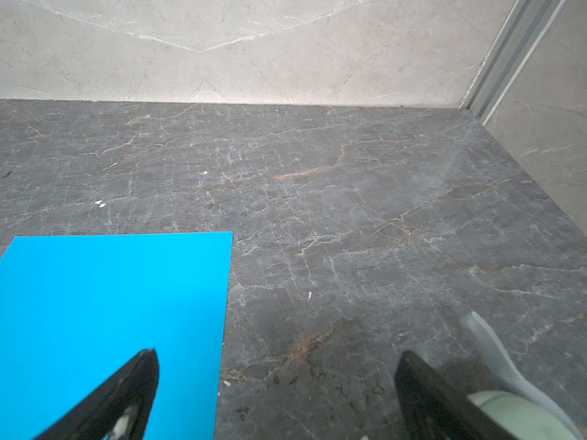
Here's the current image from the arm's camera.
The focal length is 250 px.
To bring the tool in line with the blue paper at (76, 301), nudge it left.
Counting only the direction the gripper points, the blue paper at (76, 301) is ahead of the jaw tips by 3.2 in.
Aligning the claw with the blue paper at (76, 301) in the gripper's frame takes 5.9 in left and 1.9 in down.
